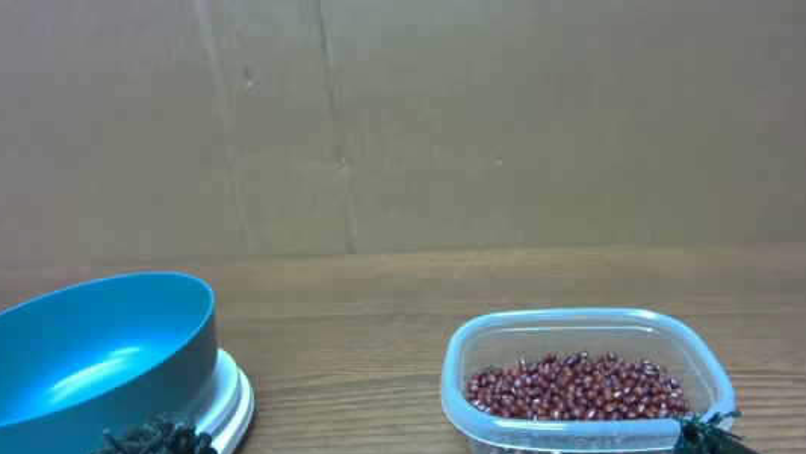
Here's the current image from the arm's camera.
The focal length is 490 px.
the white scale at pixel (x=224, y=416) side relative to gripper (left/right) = left
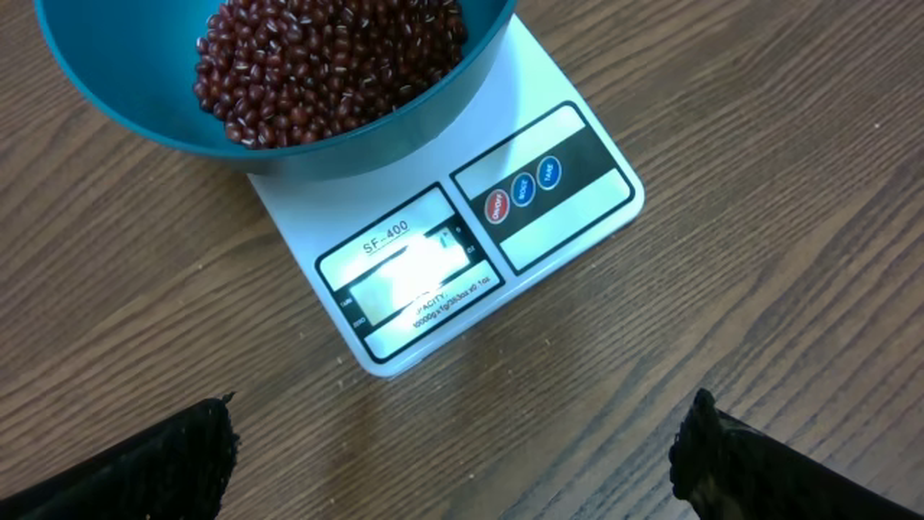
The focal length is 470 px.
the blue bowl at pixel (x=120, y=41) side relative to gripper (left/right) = left
